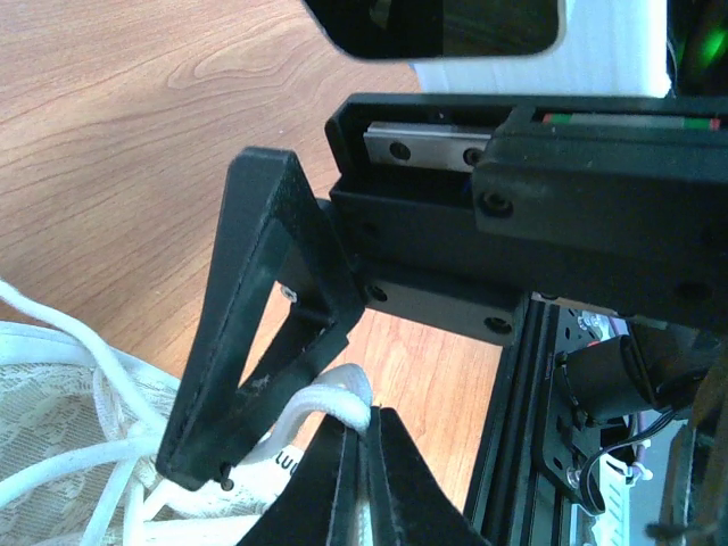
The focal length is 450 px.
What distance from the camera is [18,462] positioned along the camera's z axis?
134mm

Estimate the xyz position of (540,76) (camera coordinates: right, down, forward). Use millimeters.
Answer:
(39, -42, 94)

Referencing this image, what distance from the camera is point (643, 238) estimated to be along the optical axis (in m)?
0.081

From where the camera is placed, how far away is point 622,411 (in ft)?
1.165

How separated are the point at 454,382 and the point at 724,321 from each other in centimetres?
24.1

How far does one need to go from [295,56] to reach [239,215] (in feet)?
1.115

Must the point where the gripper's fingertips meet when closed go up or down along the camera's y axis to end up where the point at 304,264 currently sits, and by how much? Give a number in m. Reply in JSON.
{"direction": "up", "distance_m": 0.037}

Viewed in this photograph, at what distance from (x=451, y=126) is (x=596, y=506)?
1.141 ft

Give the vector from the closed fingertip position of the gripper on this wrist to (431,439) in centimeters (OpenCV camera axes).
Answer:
(4.6, 7.2, 19.1)

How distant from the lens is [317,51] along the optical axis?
0.418 meters

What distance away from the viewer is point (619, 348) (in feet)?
1.174

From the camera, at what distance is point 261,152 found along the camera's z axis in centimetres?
10.9

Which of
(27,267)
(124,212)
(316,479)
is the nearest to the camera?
(316,479)

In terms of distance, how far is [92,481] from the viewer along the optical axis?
0.137 meters

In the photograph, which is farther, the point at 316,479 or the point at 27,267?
the point at 27,267

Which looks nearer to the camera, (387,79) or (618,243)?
(618,243)

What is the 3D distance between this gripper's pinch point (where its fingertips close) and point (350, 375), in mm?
16

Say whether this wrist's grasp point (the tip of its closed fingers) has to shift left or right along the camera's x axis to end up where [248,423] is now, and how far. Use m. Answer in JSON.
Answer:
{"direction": "left", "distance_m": 0.028}

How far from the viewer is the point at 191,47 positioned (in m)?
0.315

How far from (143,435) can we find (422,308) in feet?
0.314

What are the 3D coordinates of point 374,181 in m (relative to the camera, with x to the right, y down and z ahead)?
(0.004, -0.026, 0.125)

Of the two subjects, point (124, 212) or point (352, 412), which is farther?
point (124, 212)

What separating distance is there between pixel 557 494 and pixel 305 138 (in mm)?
333

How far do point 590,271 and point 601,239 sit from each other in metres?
0.019

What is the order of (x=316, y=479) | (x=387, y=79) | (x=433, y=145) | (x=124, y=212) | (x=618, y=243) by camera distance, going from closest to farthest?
1. (x=316, y=479)
2. (x=618, y=243)
3. (x=433, y=145)
4. (x=124, y=212)
5. (x=387, y=79)

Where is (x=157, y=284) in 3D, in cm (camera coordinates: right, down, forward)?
(-10.1, 0.5, 22.1)

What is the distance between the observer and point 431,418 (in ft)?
0.968
